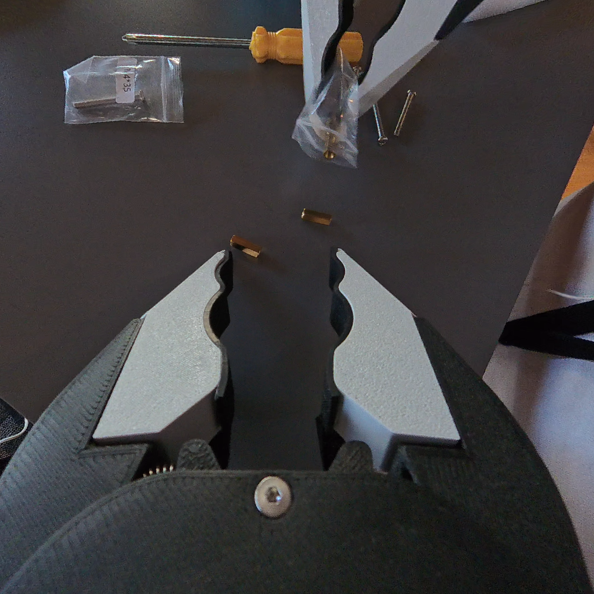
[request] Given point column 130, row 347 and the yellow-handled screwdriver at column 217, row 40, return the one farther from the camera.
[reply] From the camera's viewpoint, the farther of point column 130, row 347 and the yellow-handled screwdriver at column 217, row 40 is the yellow-handled screwdriver at column 217, row 40.
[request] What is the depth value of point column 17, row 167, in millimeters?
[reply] Looking through the camera, point column 17, row 167 is about 146 millimeters away.
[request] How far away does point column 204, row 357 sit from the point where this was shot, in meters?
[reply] Along the camera's viewing axis, point column 204, row 357 is 0.080 meters out.
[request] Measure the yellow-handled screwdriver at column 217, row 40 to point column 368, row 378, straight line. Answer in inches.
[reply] The yellow-handled screwdriver at column 217, row 40 and point column 368, row 378 sit about 8.3 inches from each other.
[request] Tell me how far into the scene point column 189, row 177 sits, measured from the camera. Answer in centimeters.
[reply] Point column 189, row 177 appears at a camera distance of 16.1 centimeters.
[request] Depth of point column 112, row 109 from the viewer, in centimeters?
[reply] Point column 112, row 109 appears at a camera distance of 16.0 centimeters.
